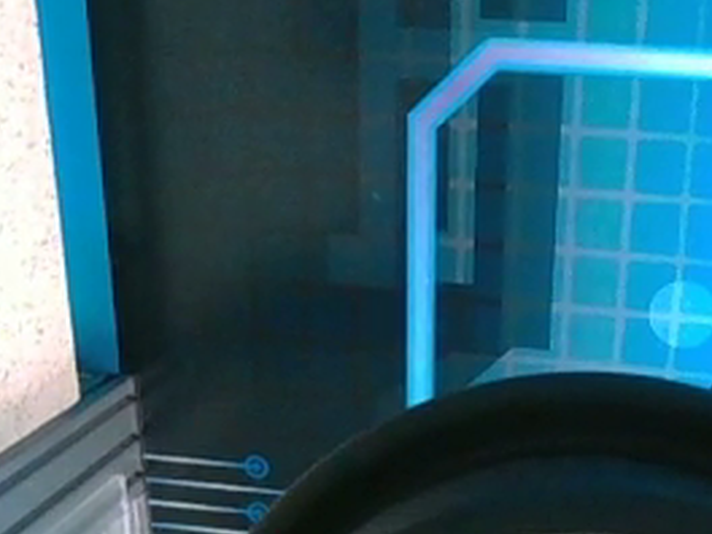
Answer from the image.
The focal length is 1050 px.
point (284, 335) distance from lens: 73.1 centimeters
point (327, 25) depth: 67.2 centimeters
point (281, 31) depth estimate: 68.1 centimeters
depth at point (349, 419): 73.2 centimeters
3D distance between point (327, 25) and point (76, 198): 19.3 centimeters
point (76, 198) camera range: 70.9 centimeters
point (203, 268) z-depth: 73.5 centimeters
